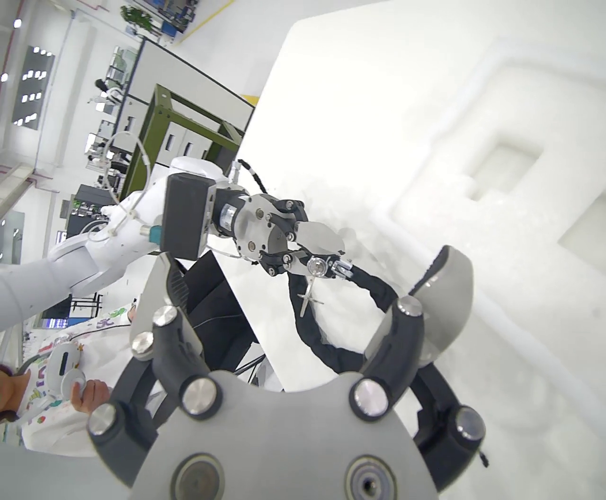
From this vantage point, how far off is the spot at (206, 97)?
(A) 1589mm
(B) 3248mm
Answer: (A) 1589mm
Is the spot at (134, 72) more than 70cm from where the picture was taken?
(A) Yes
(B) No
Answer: (A) Yes
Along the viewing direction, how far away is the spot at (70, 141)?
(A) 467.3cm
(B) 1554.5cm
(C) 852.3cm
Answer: (A) 467.3cm
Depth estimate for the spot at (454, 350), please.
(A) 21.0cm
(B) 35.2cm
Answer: (A) 21.0cm
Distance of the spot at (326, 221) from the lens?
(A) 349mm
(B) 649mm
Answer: (A) 349mm
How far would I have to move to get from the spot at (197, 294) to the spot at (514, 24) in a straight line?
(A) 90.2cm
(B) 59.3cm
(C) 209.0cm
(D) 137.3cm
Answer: (A) 90.2cm
